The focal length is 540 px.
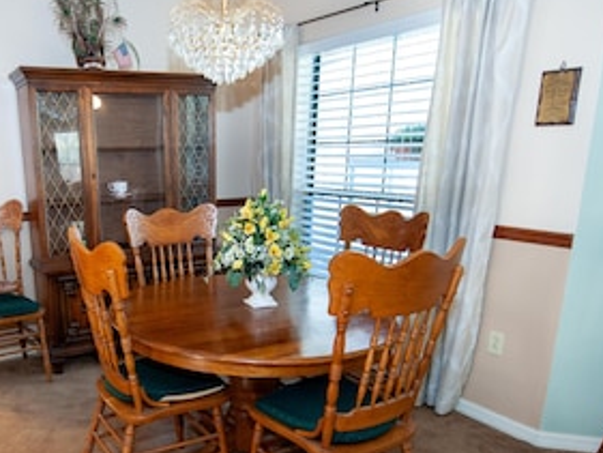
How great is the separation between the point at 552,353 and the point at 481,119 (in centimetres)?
114

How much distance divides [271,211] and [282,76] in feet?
6.34

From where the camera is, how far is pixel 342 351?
1610 millimetres

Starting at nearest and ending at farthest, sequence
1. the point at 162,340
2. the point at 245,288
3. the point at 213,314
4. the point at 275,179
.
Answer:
the point at 162,340 → the point at 213,314 → the point at 245,288 → the point at 275,179

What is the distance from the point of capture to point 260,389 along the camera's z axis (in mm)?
2258

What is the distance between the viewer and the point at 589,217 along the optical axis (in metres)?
2.74

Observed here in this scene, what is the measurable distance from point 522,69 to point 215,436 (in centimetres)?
216

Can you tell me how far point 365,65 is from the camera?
11.9 feet

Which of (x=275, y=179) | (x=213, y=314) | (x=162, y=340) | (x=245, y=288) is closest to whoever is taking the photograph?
(x=162, y=340)

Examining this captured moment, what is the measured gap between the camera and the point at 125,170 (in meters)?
3.69

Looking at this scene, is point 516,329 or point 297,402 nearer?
point 297,402

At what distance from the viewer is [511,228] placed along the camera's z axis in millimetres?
2941

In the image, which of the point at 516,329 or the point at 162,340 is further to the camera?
the point at 516,329

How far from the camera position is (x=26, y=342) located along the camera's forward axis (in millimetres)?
3264

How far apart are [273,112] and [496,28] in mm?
1554

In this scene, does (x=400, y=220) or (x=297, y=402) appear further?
(x=400, y=220)

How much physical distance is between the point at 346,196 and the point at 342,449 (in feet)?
7.46

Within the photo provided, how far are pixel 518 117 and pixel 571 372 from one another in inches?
47.7

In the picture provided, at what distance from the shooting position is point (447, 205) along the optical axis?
305 cm

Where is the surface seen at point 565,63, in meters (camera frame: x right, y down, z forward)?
(1.06, -0.66, 2.79)

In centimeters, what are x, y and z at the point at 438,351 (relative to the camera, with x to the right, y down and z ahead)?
(69, 69, 309)

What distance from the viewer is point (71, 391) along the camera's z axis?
115 inches

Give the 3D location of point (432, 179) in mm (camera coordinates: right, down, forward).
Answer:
(627, -218, 3131)
